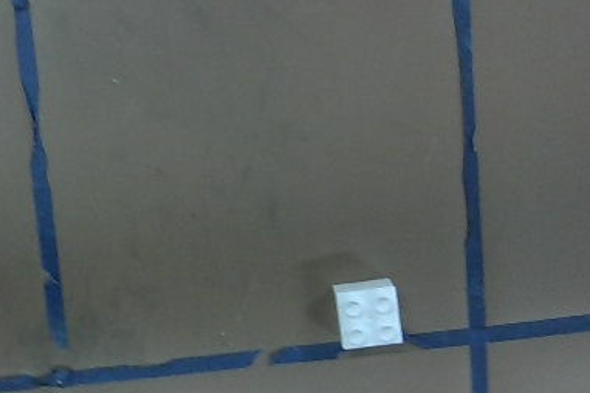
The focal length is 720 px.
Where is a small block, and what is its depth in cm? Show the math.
Location: (372, 313)
Edge pixels: (364, 280), (372, 348)
Size in pixels = √((372 − 364)² + (348 − 280)²) = 68 px
True size ≈ 3.6 cm
Distance from the camera = focal length × true size / size in pixels = 720 × 3.6 / 68 = 38.1 cm
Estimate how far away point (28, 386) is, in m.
0.41
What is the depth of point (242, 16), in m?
0.39
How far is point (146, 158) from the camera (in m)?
0.40
